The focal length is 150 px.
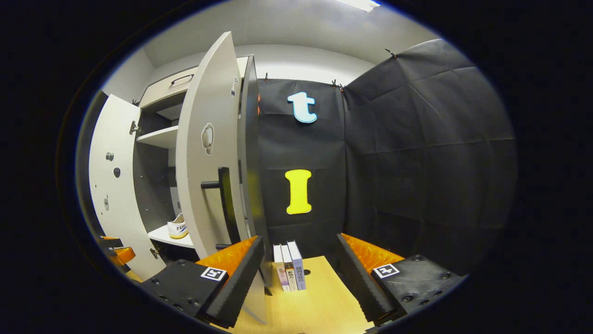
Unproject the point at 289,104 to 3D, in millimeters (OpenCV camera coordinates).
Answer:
(-52, -499, 897)

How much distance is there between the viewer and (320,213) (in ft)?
3.08

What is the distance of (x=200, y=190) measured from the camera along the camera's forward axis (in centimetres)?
15.1

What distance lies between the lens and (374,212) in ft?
2.51

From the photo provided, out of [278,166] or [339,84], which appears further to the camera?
[339,84]

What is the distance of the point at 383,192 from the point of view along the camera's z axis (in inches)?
27.78

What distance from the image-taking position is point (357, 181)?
89.5 centimetres

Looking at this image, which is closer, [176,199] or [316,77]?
[176,199]

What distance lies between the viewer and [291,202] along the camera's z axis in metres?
0.89

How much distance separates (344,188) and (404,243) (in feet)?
1.95

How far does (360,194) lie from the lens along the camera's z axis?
0.87 m

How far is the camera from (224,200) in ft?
0.51

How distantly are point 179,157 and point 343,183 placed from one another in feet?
3.22

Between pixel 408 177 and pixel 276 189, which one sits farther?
pixel 276 189

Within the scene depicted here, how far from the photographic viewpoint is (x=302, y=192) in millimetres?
906

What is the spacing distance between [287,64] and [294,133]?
29.56 inches

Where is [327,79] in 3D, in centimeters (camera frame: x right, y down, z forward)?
(25.8, -87.3, 100.3)

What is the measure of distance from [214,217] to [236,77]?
40.6 cm

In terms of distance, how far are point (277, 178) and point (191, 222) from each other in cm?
74.1

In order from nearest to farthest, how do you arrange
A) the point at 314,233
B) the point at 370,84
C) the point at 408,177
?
the point at 408,177, the point at 370,84, the point at 314,233

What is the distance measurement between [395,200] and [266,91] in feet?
3.58

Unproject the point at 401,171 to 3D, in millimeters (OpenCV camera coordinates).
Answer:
(516, 7, 600)

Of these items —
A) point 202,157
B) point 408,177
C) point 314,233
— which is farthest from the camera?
point 314,233
